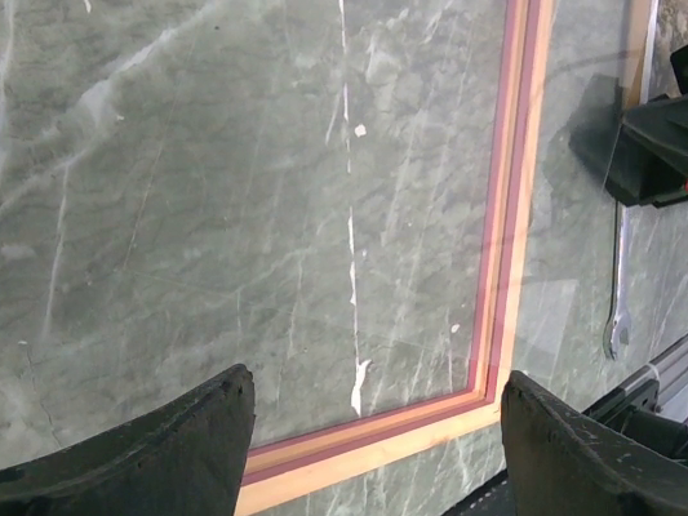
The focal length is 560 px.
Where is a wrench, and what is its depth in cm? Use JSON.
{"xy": [616, 336], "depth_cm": 54.9}
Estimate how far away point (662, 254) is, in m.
0.622
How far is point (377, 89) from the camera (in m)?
0.278
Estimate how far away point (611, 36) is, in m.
0.442
